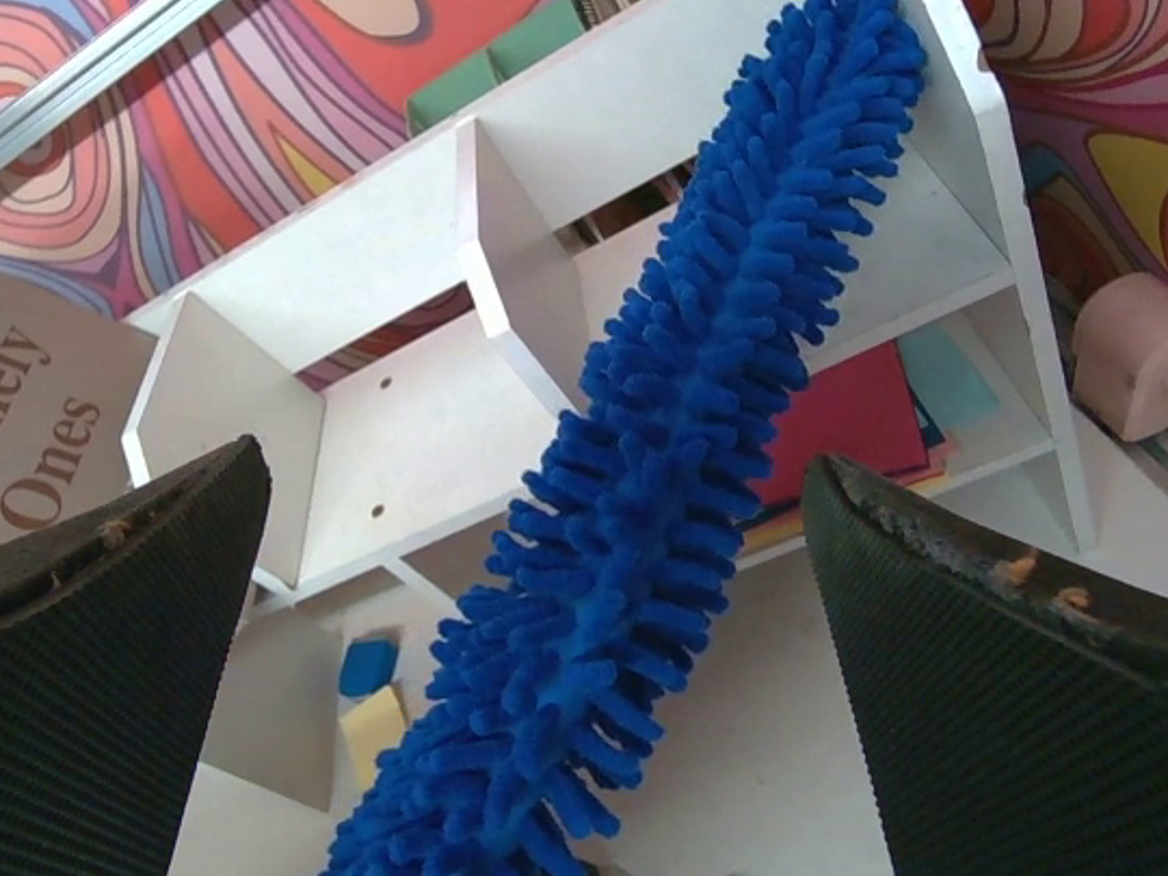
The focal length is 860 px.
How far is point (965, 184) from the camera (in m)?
0.350
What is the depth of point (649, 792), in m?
0.537
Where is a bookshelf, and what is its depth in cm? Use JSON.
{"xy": [412, 455], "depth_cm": 46.3}
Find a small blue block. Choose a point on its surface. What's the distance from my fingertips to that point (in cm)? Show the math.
Where the fingertips would meet: pixel (533, 466), depth ≈ 14.9 cm
Small blue block: pixel (368, 660), depth ≈ 70.6 cm
Forward = object depth − fingertip depth = 70.6 − 14.9 = 55.7 cm
Right of the fingertips ≈ -14.2 cm
Down from the fingertips ≈ 22.6 cm
Straight-line distance = √(forward² + right² + down²) = √(55.7² + (-14.2)² + 22.6²) = 61.8 cm
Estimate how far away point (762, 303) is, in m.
0.278
